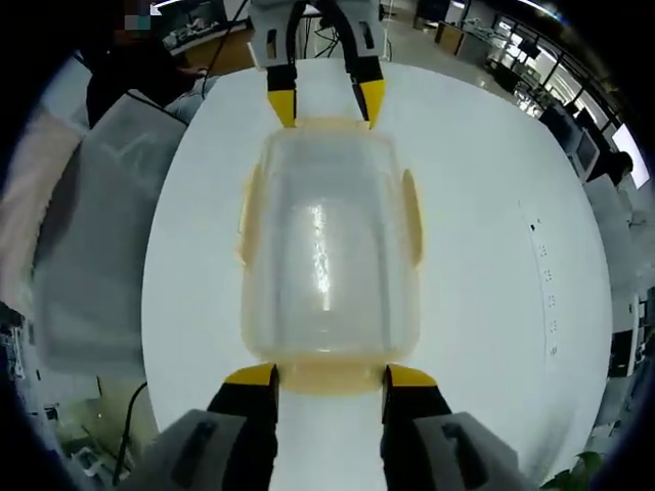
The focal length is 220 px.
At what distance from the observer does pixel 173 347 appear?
0.184 meters

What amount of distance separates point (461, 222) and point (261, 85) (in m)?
0.444

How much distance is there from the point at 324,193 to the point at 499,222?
25.3 cm

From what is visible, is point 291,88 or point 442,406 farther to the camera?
point 291,88

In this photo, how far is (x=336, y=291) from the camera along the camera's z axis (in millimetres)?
177

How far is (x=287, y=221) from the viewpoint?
19.2 centimetres

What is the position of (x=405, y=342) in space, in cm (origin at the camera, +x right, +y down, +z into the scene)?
(7.3, 7.6, 18.4)

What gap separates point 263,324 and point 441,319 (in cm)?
17.6

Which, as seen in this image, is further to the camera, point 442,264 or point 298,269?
point 442,264

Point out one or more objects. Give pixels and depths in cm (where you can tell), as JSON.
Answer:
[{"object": "dark cable", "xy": [128, 419]}, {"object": "round white table", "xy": [491, 256], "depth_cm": 22.0}, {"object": "clear plastic food container", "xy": [328, 256]}]

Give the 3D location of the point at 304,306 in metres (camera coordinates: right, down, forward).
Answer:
(-0.019, 0.037, 0.173)

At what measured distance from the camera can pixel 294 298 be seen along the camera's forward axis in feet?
0.575

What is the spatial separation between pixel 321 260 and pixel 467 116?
0.447 meters

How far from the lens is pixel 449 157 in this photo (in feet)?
0.863

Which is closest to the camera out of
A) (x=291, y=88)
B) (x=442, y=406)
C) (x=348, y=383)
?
(x=442, y=406)

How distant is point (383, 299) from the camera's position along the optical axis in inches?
6.92

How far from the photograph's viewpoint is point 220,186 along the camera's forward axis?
0.787 feet

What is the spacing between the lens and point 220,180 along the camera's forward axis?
0.796 ft
